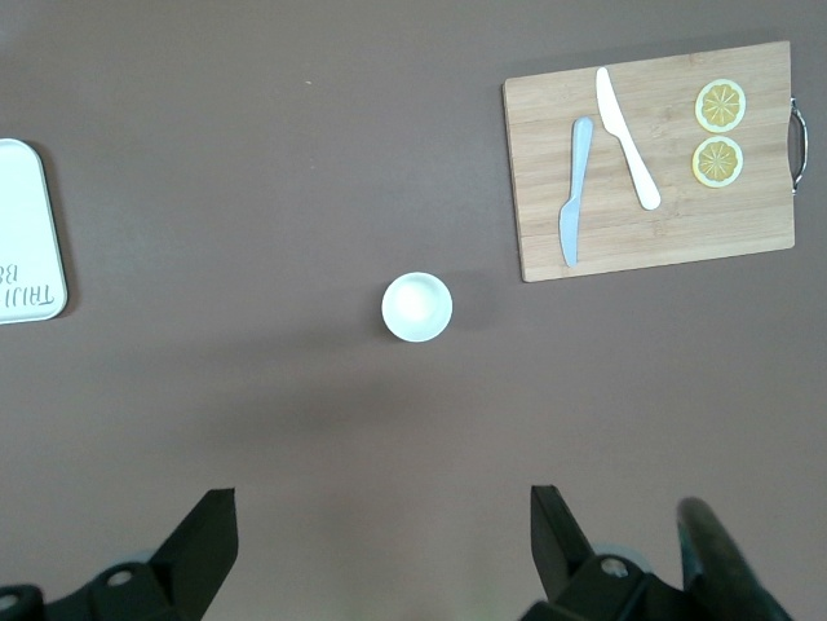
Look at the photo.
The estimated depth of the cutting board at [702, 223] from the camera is 60 centimetres.
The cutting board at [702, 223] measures 33 centimetres across.
